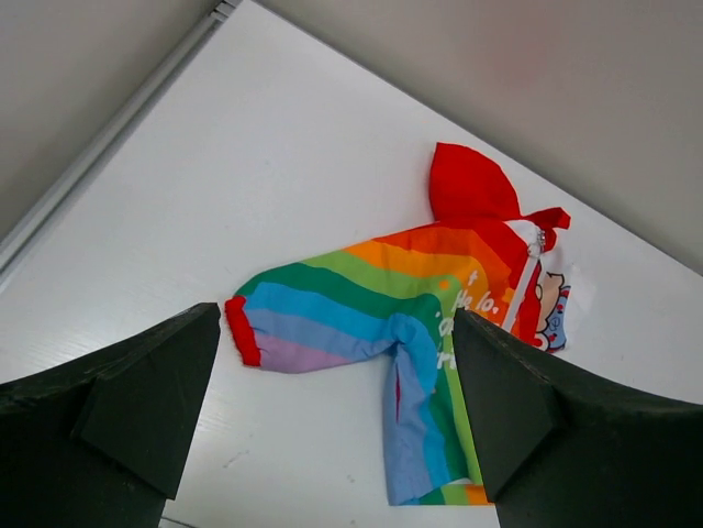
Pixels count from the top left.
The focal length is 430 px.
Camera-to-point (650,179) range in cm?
Depth: 79.5 cm.
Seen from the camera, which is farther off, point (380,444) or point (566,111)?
That would be point (566,111).
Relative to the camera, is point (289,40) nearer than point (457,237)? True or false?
false
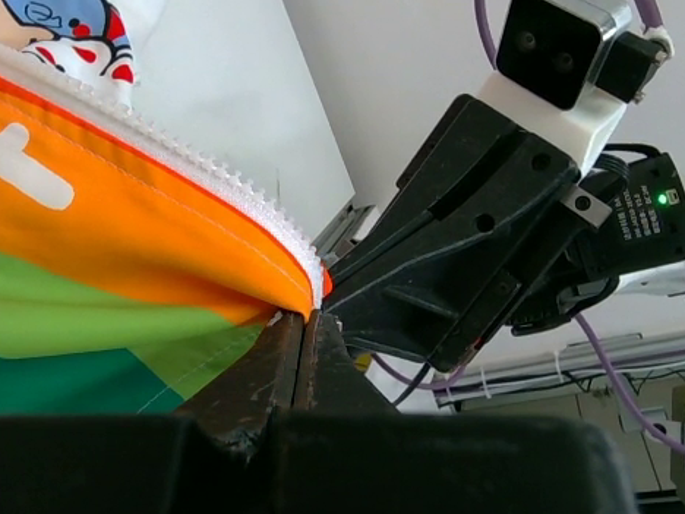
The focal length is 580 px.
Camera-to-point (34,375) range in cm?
Depth: 14.9 cm.
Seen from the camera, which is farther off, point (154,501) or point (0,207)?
That would be point (0,207).
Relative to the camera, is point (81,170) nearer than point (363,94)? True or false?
true
